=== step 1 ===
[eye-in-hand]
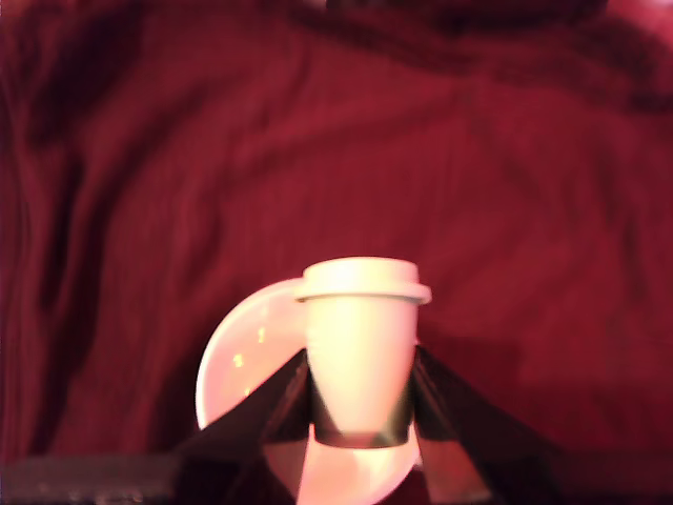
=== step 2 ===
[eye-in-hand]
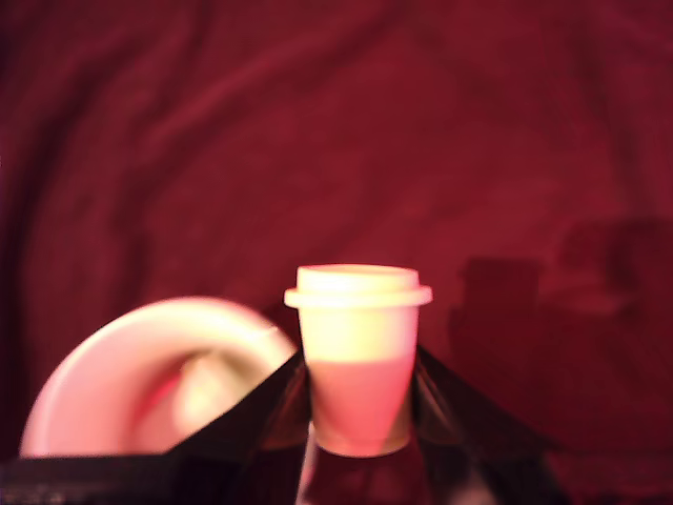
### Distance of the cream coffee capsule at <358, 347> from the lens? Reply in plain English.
Measured from the camera, the cream coffee capsule at <358, 347> is 4.1 inches away.

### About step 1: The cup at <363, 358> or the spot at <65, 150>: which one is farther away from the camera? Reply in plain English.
Depth comparison of the cup at <363, 358> and the spot at <65, 150>: the farther is the spot at <65, 150>.

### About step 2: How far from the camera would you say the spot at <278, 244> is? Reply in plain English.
From the lens, the spot at <278, 244> is about 9.7 inches away.

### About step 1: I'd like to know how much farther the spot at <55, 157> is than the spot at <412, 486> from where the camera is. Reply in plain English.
The depth of the spot at <55, 157> exceeds that of the spot at <412, 486> by 1.6 inches.

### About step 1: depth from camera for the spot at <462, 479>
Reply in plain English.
Measured from the camera, the spot at <462, 479> is 3.2 inches away.

